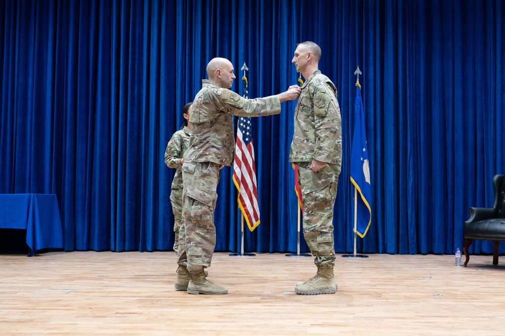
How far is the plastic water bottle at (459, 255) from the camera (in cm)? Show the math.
Opposite edges: (458, 247), (458, 266)
Physical size: about 18.7 cm
Apparent size = 266 - 247 = 19 px
Focal length: about 470 px
Distance = focal length * physical size / apparent size = 470 * 18.7 / 19 = 462.6 cm
